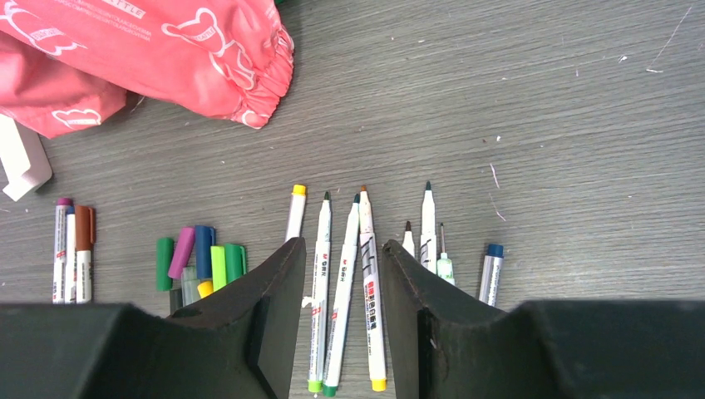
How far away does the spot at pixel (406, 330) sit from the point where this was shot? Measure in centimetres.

approx. 8.2cm

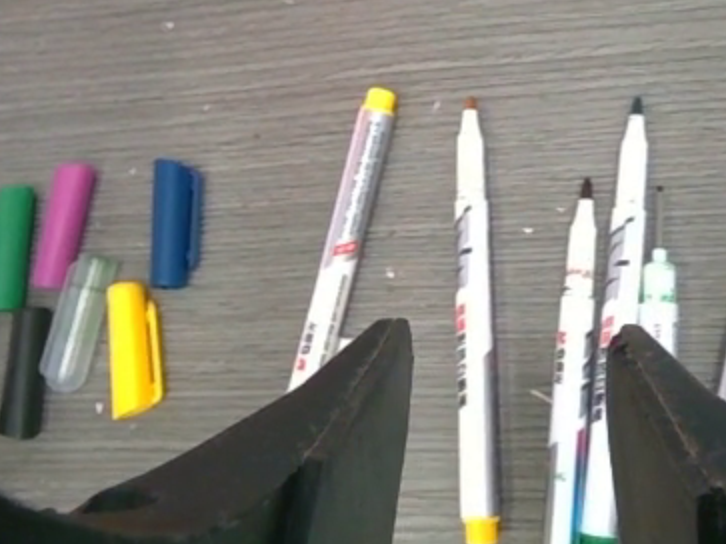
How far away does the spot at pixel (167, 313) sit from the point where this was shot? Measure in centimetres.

approx. 29.4cm

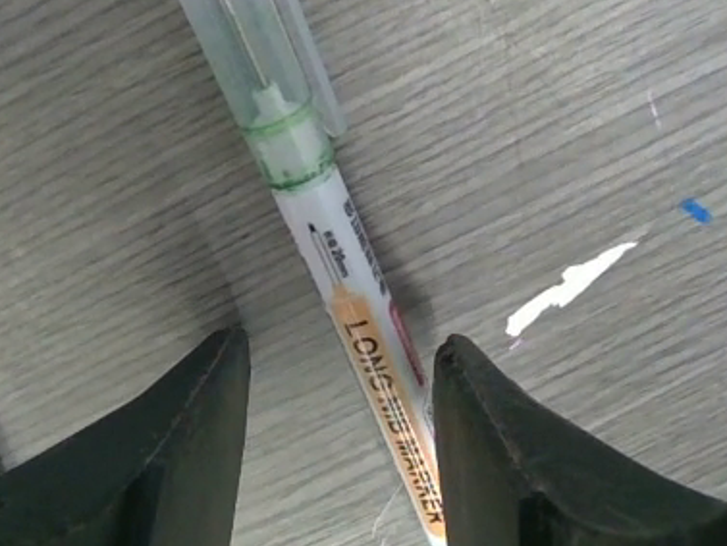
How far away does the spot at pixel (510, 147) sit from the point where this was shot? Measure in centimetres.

approx. 14.1cm

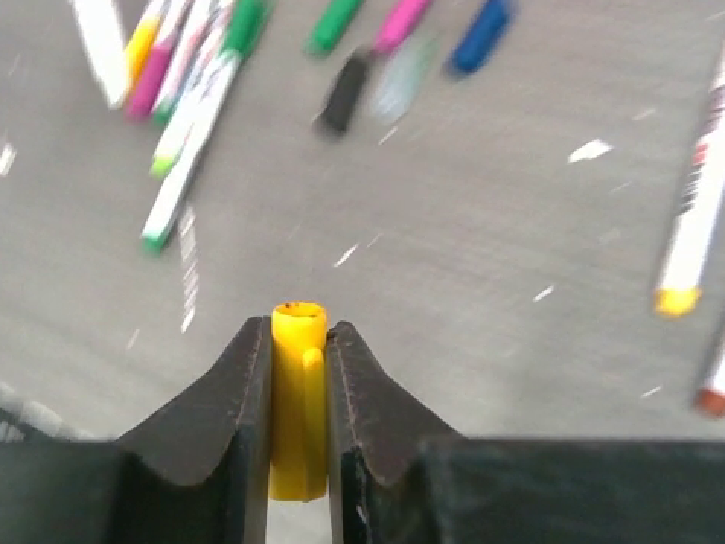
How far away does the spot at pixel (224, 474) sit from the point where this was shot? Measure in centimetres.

approx. 6.6cm

